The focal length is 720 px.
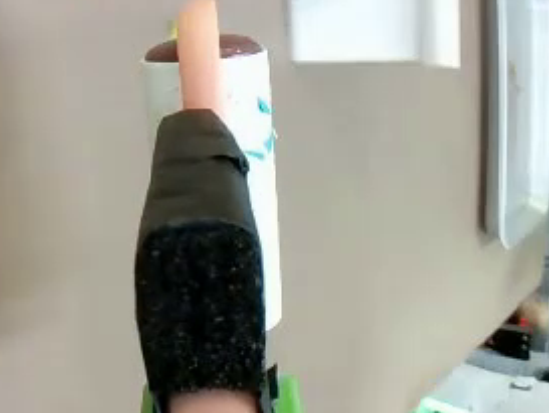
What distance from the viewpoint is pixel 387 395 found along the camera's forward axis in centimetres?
67.1

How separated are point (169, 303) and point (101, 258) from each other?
0.834ft

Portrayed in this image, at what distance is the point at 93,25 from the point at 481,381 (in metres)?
0.975

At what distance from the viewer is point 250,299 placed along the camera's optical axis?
100 millimetres

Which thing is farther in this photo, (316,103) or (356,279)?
(356,279)

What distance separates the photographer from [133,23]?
0.348 m

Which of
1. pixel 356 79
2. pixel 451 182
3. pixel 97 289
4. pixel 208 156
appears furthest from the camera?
pixel 451 182

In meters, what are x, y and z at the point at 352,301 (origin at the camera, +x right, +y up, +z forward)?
(0.064, -0.076, 0.584)

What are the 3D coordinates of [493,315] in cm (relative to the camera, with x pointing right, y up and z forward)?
(30.9, -14.9, 97.9)

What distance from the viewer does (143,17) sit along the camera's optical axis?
0.355 metres

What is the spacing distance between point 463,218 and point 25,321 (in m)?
0.595

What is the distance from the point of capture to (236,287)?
99 millimetres

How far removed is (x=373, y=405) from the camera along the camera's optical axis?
64.4cm

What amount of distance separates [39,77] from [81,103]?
28mm

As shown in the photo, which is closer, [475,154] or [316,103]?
[316,103]

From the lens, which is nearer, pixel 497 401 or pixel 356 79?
pixel 356 79

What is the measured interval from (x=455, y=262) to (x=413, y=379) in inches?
5.74

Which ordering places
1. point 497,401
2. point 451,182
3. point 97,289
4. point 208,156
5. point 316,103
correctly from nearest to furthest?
1. point 208,156
2. point 97,289
3. point 316,103
4. point 451,182
5. point 497,401

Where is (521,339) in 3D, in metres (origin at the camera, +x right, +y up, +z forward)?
(0.810, -0.422, 2.249)

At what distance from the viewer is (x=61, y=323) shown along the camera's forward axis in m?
0.325

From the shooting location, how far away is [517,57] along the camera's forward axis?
3.146 feet

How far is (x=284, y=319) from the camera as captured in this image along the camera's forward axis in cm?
49.5

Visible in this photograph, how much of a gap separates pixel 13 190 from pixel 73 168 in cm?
3.6
